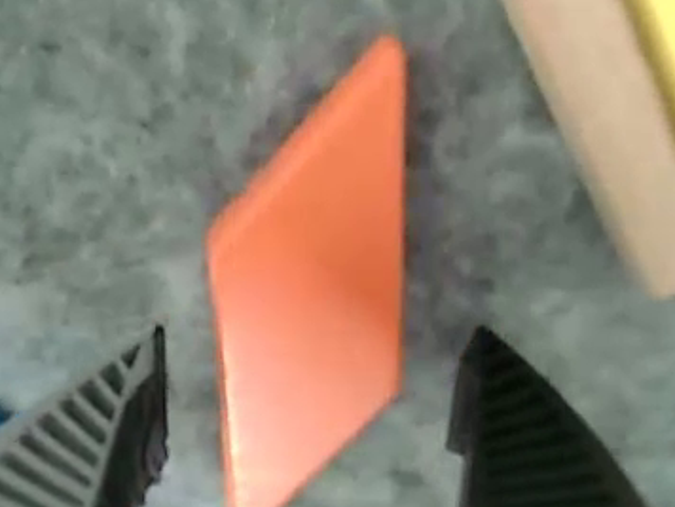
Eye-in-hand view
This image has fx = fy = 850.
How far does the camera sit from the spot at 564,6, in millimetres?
Close to 108 mm.
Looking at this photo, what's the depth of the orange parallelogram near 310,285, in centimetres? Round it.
Looks like 11 cm.
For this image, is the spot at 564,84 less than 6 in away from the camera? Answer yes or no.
Yes.
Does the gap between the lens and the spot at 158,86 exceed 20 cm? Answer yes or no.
No.
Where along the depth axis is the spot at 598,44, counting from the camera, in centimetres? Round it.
Looks like 11 cm.
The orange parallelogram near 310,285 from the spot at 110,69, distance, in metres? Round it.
About 0.04 m, straight-line.
